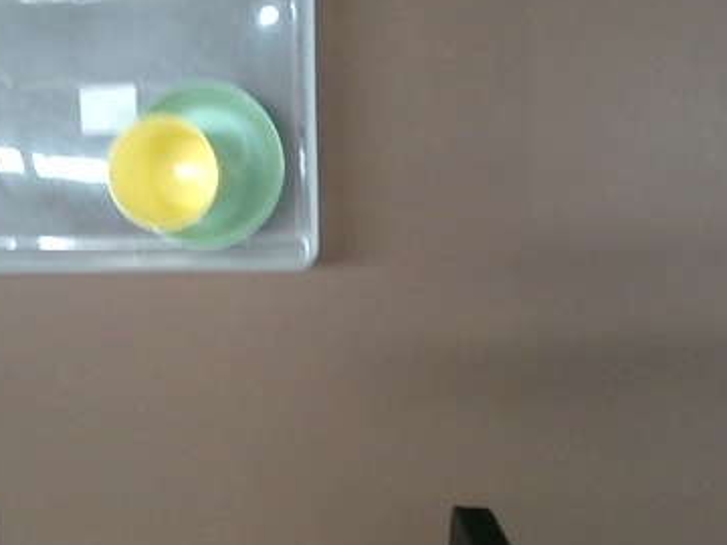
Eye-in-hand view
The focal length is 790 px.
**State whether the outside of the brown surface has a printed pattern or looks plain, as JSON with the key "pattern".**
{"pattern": "plain"}

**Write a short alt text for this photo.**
A yellow cup and a green dish sit in the corner of a shiny gray tray on a brown surface.

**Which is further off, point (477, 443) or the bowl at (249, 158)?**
point (477, 443)

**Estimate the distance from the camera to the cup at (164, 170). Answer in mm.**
about 493 mm

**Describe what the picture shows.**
Seen from above, a gray tray holding a yellow cup and a round green dish rests on a plain brown surface, with a small black object at the bottom edge.

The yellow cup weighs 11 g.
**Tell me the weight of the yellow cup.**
The yellow cup weighs 11 g.

